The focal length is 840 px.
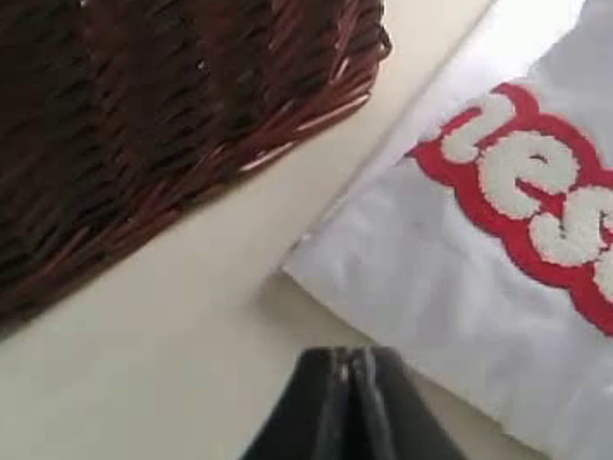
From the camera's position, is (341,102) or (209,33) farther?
(341,102)

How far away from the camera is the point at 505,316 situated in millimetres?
346

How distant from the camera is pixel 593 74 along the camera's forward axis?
1.304ft

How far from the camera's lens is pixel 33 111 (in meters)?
0.286

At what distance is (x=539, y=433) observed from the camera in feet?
1.082

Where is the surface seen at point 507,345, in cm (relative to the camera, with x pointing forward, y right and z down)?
(34.2, 8.1, 4.6)

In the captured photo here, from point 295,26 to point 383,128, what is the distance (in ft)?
0.345

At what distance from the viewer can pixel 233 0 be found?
31.9cm

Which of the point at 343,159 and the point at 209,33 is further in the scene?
the point at 343,159

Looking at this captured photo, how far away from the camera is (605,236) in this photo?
35.6cm

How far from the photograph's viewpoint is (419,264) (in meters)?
0.367

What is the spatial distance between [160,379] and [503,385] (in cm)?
14.6

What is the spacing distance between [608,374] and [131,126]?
8.25 inches

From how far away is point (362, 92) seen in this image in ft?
1.482

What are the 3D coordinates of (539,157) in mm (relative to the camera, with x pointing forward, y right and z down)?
(382, 107, -33)

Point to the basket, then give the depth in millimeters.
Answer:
[57, 35], 265 millimeters

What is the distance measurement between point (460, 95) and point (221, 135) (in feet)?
0.493
